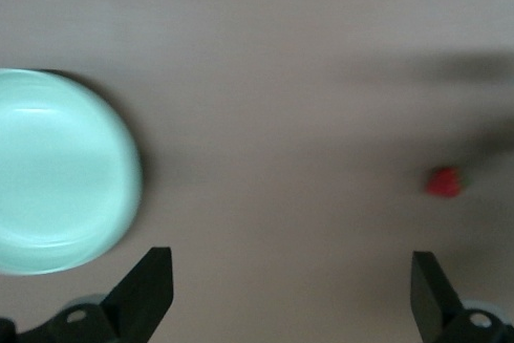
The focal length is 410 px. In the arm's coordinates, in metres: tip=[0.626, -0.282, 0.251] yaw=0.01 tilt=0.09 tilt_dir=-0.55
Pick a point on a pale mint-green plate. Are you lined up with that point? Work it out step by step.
Pale mint-green plate: at (59, 163)
Going straight down, the gripper lands at: (289, 148)
Offset right in the image ≈ -0.226 m
Offset up in the image ≈ -0.007 m
Image right, in the arm's axes = (cos(yaw), sin(yaw)) = (cos(0.01), sin(0.01)) = (1.000, 0.010)
Image up, in the arm's axes = (-sin(yaw), cos(yaw)) = (-0.010, 1.000)
Move = offset right × image right + offset up × image up = -0.226 × (1.000, 0.010) + (-0.007) × (-0.010, 1.000) = (-0.226, -0.009) m
Target = tip + move = (0.626, -0.282) + (-0.226, -0.009) = (0.400, -0.291) m
Distance to move = √((-0.226)² + (-0.009)²) = 0.226 m
Lined up (within 0.02 m)? 0.226 ≥ 0.02, so no
